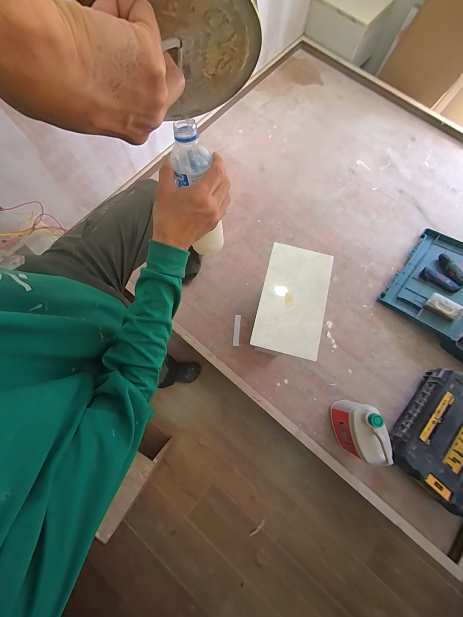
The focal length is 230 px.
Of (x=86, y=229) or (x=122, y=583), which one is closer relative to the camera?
(x=86, y=229)

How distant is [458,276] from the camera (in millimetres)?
1015

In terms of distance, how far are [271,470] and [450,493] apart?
0.69 metres

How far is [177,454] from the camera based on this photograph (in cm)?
118.6

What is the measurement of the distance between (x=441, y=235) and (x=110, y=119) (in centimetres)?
146.4

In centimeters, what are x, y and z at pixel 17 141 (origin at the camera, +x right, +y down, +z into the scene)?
(-64.3, -50.3, 70.3)

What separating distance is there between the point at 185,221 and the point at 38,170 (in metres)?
0.86

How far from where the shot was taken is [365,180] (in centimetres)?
124.9

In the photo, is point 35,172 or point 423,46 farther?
point 423,46

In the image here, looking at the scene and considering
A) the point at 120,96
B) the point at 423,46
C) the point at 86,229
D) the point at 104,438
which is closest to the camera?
the point at 120,96

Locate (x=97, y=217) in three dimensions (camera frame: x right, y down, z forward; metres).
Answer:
(-0.317, -0.216, 0.553)

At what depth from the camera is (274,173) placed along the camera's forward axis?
1.22m

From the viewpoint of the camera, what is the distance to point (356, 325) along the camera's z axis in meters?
1.04

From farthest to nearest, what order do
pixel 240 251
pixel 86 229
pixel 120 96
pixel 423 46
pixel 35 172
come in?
pixel 423 46 → pixel 240 251 → pixel 35 172 → pixel 86 229 → pixel 120 96

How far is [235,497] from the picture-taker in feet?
3.67

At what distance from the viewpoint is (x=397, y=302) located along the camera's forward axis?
1.04 m

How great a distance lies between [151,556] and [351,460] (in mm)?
1102

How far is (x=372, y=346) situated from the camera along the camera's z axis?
3.370 feet

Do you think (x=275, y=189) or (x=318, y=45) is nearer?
(x=275, y=189)

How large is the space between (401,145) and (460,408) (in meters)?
1.34

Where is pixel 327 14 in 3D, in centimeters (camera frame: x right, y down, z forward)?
(53.2, -162.5, 129.2)

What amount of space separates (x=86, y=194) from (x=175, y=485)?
56.22 inches

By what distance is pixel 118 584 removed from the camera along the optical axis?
1.23 meters
